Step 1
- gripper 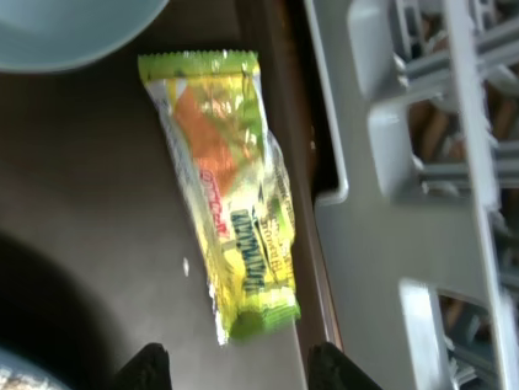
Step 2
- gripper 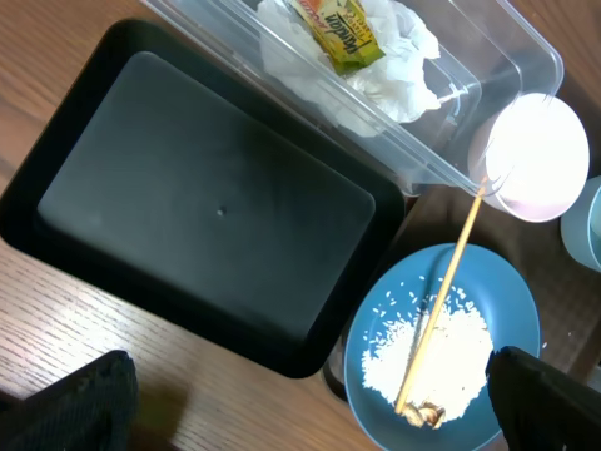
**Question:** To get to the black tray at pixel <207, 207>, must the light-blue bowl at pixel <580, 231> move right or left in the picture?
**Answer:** left

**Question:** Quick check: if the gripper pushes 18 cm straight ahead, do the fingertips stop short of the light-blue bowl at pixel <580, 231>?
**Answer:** yes

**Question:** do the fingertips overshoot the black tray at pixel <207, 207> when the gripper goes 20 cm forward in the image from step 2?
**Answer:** no

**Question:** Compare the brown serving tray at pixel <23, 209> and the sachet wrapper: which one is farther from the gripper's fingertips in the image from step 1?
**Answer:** the brown serving tray

